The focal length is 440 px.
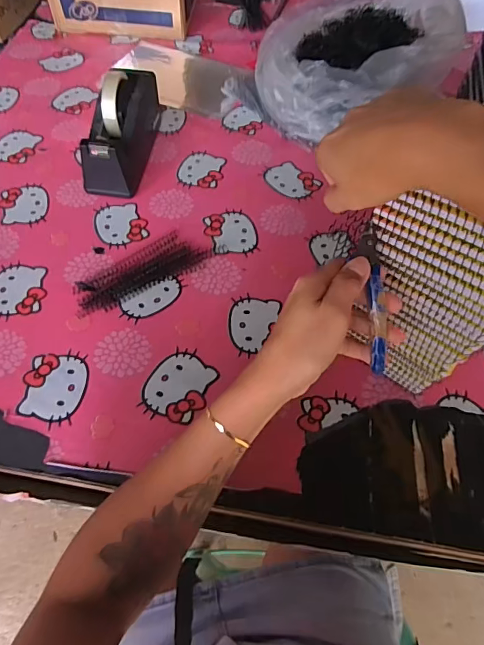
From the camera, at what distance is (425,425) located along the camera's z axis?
1.656 feet

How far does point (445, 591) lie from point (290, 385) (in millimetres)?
1195

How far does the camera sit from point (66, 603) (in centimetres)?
31.1

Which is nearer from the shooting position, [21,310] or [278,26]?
[21,310]

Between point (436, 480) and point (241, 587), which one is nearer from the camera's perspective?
point (436, 480)

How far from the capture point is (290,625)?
549mm

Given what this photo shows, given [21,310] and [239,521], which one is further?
[21,310]

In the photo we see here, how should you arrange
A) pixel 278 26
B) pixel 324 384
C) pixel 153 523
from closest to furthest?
pixel 153 523 → pixel 324 384 → pixel 278 26

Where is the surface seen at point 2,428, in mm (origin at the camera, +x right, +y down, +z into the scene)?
(-261, 114, 471)

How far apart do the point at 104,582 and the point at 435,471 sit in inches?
13.64

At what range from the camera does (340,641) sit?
1.779 feet

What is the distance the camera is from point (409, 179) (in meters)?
0.251

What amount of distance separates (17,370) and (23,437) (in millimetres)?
84

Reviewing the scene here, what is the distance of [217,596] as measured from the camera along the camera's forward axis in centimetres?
57.8

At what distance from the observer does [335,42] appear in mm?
683

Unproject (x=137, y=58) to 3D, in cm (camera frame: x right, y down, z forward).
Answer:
(-22.2, -55.9, 88.2)

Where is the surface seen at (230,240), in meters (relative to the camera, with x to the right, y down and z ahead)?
(-0.018, -0.120, 0.625)

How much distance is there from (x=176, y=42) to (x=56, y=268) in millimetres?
627

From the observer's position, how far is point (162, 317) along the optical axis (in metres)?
0.556

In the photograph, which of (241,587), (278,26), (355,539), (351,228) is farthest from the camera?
(278,26)

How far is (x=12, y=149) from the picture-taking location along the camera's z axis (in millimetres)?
709

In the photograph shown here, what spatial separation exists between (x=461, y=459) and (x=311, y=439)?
0.161m

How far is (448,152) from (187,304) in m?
0.388
